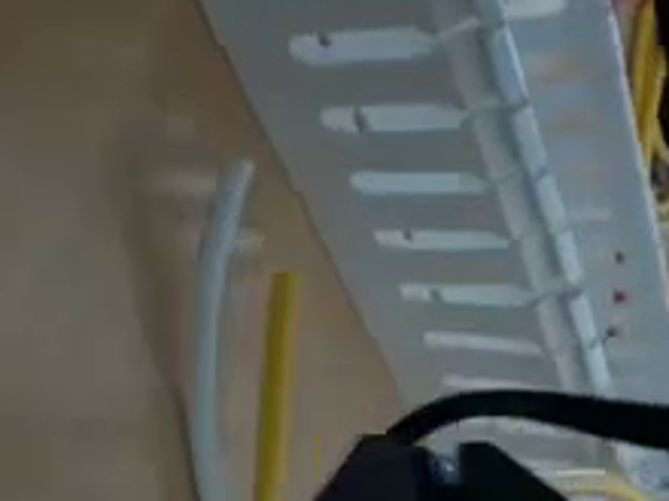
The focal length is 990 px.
Under 10 in from the camera, the spot at pixel [536, 186]? Answer yes or no.
yes
Give me the range from the camera to the spot at pixel [342, 226]. A rough figure will do. Tell me briefly.
Close to 8 in.
How much distance separates the camera from the spot at pixel [299, 341]? A rough figure will do. Answer in a sentence.
The camera is 8 in from the spot at pixel [299, 341].
